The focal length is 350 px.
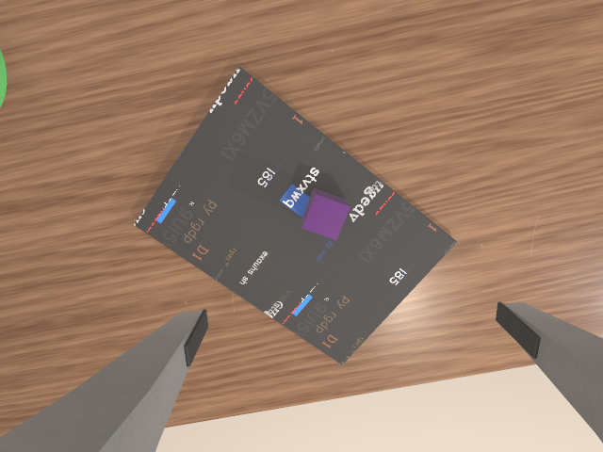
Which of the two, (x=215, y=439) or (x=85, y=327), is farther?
(x=215, y=439)

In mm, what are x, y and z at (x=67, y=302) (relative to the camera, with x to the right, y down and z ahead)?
(-193, 63, 292)

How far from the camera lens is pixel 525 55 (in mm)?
242

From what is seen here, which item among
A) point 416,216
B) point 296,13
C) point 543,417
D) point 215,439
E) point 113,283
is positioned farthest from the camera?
point 215,439

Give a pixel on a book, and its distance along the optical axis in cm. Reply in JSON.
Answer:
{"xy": [261, 208], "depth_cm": 26.0}

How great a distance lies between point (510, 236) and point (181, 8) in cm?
29.0

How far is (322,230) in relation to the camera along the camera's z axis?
239mm

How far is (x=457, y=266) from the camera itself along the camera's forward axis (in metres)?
0.284

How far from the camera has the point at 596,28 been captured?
238 mm

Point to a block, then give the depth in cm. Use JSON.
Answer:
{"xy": [325, 214], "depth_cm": 23.6}

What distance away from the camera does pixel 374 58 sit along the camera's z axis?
0.243 m

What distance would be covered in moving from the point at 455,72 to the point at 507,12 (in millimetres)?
47

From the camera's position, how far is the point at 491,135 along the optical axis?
257mm

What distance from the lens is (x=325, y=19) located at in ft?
0.774

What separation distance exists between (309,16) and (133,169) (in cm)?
16.5

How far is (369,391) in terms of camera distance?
31.7 centimetres

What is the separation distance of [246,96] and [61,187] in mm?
157

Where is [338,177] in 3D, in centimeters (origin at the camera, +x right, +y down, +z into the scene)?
(2.7, -3.5, 25.4)

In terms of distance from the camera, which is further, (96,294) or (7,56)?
(96,294)
